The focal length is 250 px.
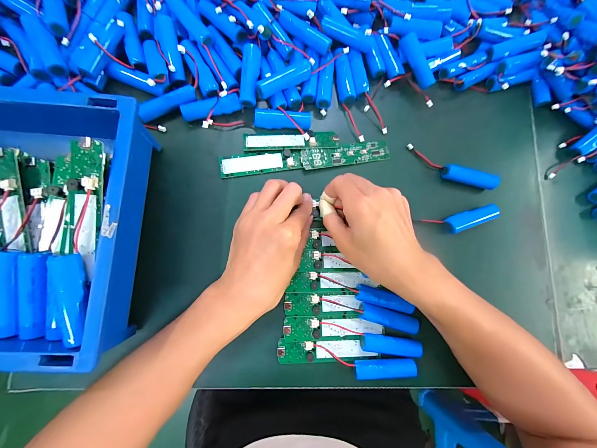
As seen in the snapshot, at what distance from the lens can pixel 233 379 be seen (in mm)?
273

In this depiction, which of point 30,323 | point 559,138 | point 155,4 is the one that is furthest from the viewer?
point 559,138

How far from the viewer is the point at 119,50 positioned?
287 mm

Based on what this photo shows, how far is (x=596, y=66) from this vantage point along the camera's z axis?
0.318m

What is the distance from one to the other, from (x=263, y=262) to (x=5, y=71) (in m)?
0.367

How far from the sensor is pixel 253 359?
0.910ft

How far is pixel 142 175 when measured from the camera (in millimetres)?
241

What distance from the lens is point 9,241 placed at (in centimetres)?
21.2

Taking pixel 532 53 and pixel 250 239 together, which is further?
pixel 532 53

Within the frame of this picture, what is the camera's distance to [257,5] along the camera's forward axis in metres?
0.290

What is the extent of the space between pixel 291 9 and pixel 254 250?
287mm

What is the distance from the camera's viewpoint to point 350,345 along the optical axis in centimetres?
28.4

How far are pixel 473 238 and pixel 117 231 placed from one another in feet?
1.253

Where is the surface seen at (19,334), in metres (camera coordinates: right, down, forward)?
(-0.220, 0.087, 0.198)

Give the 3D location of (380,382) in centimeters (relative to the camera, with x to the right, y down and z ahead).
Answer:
(8.9, 17.3, 27.5)

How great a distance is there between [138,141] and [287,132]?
16.1cm

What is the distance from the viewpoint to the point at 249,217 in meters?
0.244

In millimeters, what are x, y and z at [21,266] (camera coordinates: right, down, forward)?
(-218, 33, 199)

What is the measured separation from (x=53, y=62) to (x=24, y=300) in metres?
0.237

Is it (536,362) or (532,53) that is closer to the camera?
(536,362)

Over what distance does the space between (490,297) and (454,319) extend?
0.125 meters

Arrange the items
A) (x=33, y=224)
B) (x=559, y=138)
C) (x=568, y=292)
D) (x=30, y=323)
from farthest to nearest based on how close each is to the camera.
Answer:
(x=559, y=138) > (x=568, y=292) > (x=33, y=224) > (x=30, y=323)

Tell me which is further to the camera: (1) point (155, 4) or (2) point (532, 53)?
(2) point (532, 53)
